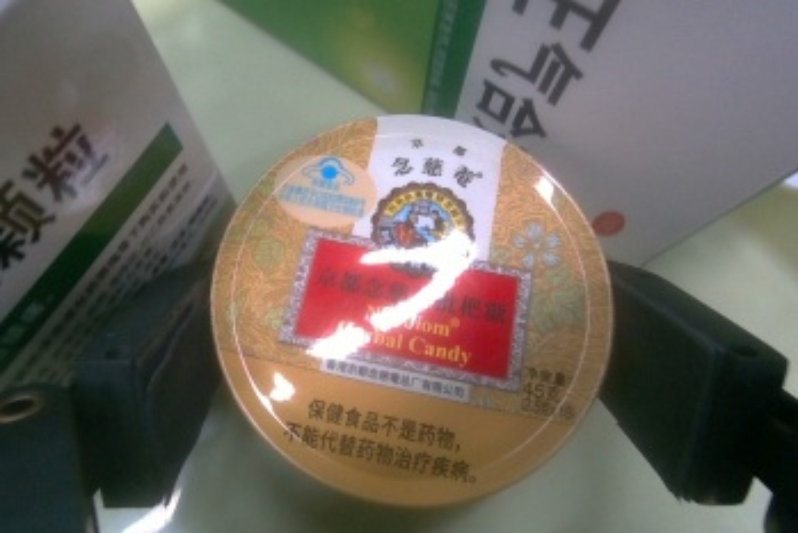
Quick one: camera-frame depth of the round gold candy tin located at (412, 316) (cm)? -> Approx. 7.4cm
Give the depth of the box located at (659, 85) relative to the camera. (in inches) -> Approx. 2.7in
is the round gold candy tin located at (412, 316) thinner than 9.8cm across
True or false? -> True
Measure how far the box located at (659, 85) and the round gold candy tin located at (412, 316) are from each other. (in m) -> Approx. 0.048m
